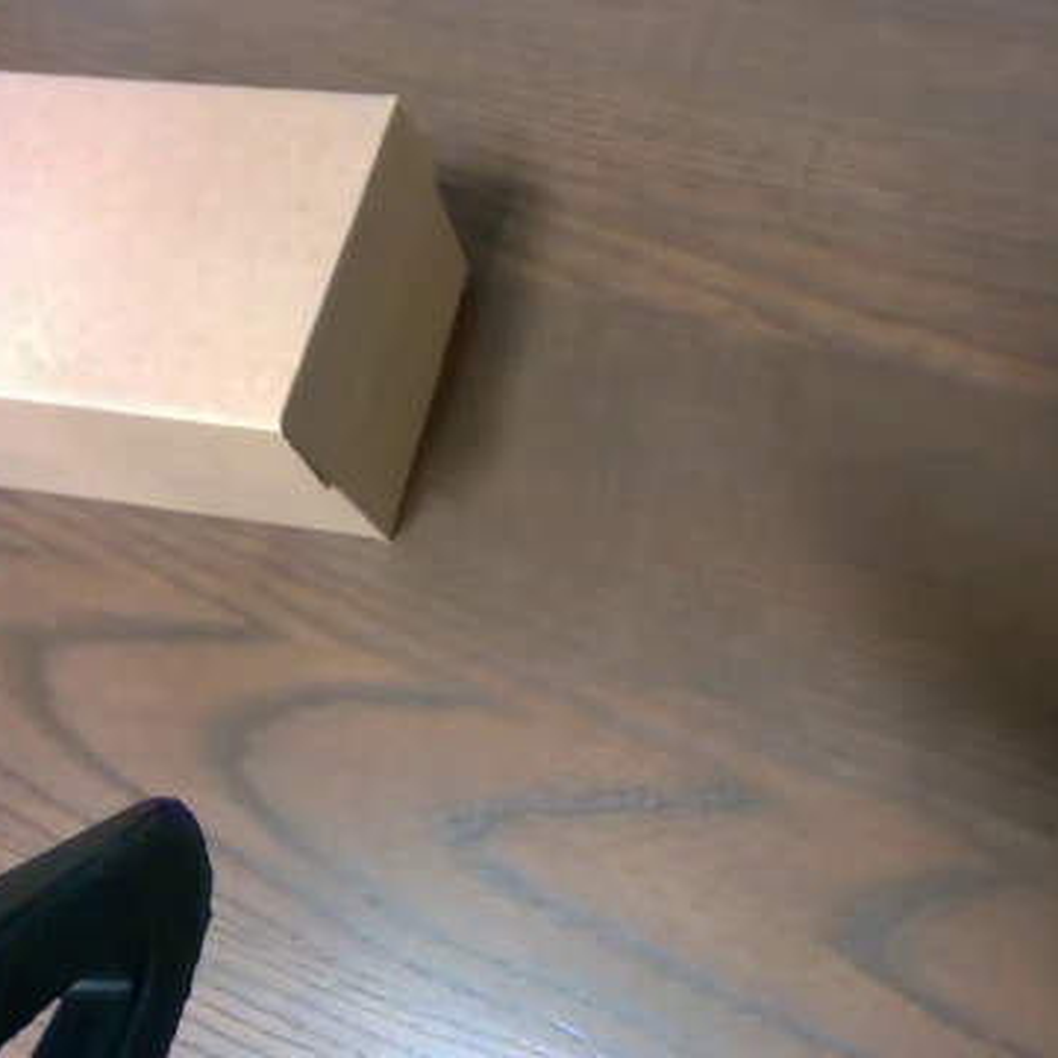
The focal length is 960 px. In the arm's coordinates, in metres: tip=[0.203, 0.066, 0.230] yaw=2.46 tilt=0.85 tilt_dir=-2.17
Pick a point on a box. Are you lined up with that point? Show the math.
Box: pixel (121, 283)
Spot straight below the gripper: (723, 924)
Error right in the picture ≈ -0.187 m
Error up in the picture ≈ 0.184 m
Picture right, in the arm's axes = (cos(yaw), sin(yaw)) = (cos(2.46), sin(2.46)) = (-0.777, 0.630)
Picture up, in the arm's axes = (-sin(yaw), cos(yaw)) = (-0.630, -0.777)
Move = error right · picture right + error up · picture up = -0.187 · (-0.777, 0.630) + 0.184 · (-0.630, -0.777) = (0.029, -0.261) m
New position = tip + move = (0.203, 0.066) + (0.029, -0.261) = (0.232, -0.195) m
Distance to move = √(0.029² + (-0.261)²) = 0.263 m
Lined up (within 0.02 m)? 0.263 ≥ 0.02, so no
